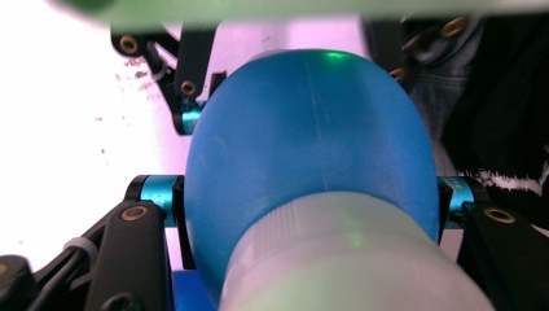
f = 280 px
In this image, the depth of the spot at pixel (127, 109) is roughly 26 cm.
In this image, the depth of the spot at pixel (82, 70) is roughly 25 cm.
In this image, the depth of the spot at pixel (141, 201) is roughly 10 cm.
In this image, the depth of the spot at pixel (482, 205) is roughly 9 cm.
